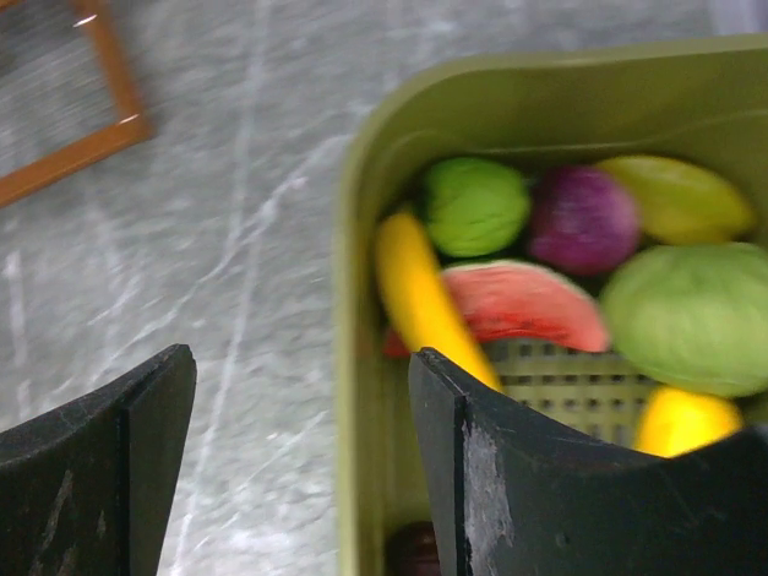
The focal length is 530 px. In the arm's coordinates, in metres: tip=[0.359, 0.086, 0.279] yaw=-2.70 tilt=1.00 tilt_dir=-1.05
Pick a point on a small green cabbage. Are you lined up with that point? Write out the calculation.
Small green cabbage: at (706, 305)
Where the gripper would land if lowered straight down: (337, 357)
Gap right in the picture ≈ 0.191 m
Gap up in the picture ≈ 0.027 m
Picture right, in the arm's axes = (cos(yaw), sin(yaw)) = (cos(-2.70), sin(-2.70)) = (-0.904, -0.427)
Picture up, in the arm's axes = (-sin(yaw), cos(yaw)) = (0.427, -0.904)
Move = gap right * picture right + gap up * picture up = 0.191 * (-0.904, -0.427) + 0.027 * (0.427, -0.904) = (-0.161, -0.106) m
Goal = tip + move = (0.359, 0.086) + (-0.161, -0.106) = (0.198, -0.020) m
Length of the move = sqrt((-0.161)^2 + (-0.106)^2) = 0.193 m
Lined up (within 0.02 m)? 0.193 >= 0.02, so no
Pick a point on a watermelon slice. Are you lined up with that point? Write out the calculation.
Watermelon slice: at (518, 300)
Where the gripper would land if lowered straight down: (337, 357)
Gap right in the picture ≈ 0.108 m
Gap up in the picture ≈ 0.037 m
Picture right, in the arm's axes = (cos(yaw), sin(yaw)) = (cos(-2.70), sin(-2.70)) = (-0.904, -0.427)
Picture up, in the arm's axes = (-sin(yaw), cos(yaw)) = (0.427, -0.904)
Move = gap right * picture right + gap up * picture up = 0.108 * (-0.904, -0.427) + 0.037 * (0.427, -0.904) = (-0.082, -0.080) m
Goal = tip + move = (0.359, 0.086) + (-0.082, -0.080) = (0.277, 0.006) m
Length of the move = sqrt((-0.082)^2 + (-0.080)^2) = 0.115 m
Lined up (within 0.02 m)? 0.115 >= 0.02, so no
